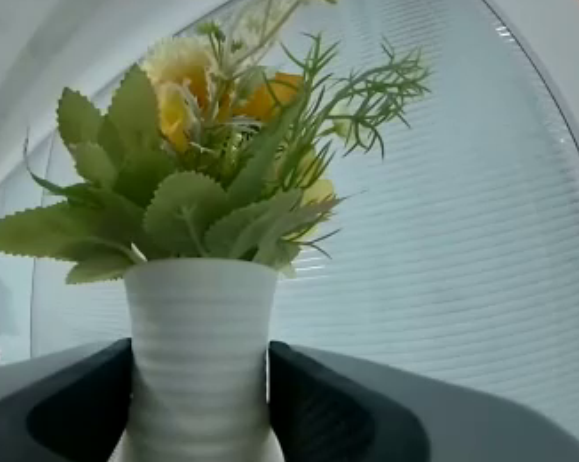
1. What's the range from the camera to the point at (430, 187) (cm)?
About 53.4 centimetres from the camera.
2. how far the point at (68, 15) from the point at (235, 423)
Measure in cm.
Close to 241.7 centimetres.
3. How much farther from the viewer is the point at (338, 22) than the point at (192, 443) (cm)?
by 56.9 centimetres
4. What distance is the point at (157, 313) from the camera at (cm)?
Close to 8.3 centimetres.
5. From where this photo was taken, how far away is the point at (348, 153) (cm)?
It's 59.6 centimetres away.
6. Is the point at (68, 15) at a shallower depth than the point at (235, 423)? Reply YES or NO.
NO
